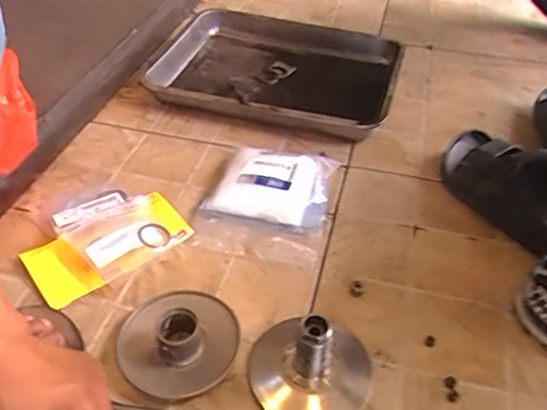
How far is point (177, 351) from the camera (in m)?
0.495
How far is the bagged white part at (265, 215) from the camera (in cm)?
66.0
